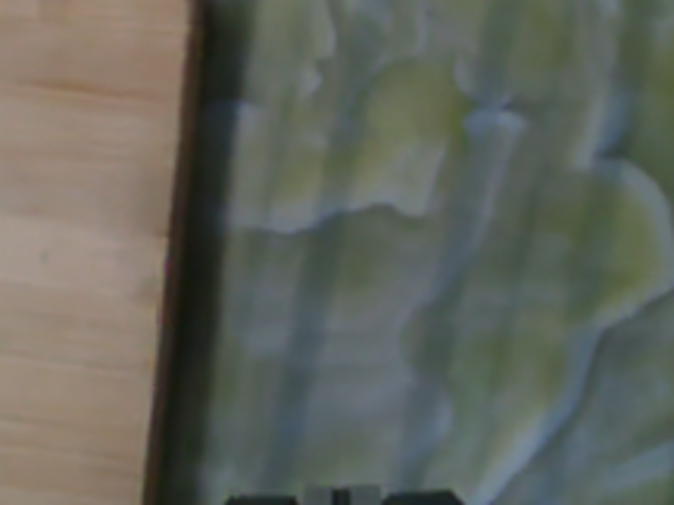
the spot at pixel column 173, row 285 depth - 17.0 inches.
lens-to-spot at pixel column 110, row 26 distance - 16.7 inches.
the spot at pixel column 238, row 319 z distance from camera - 17.3 inches.
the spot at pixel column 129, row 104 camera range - 16.7 inches.
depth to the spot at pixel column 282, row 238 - 17.2 inches.
